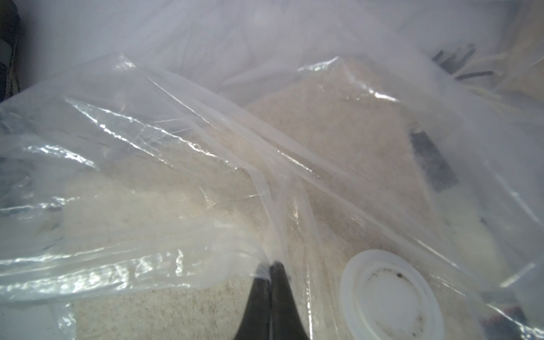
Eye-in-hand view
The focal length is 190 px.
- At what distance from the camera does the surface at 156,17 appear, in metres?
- Somewhere near 0.260 metres.
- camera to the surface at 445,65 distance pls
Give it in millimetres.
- The surface at 445,65 sits about 185 millimetres away.
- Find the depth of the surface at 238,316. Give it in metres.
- About 0.164 metres from the camera.
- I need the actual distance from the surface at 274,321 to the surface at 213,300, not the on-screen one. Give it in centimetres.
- Estimated: 13.2 centimetres.
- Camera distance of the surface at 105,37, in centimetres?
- Around 27.4 centimetres.
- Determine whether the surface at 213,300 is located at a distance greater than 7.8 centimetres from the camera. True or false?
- True
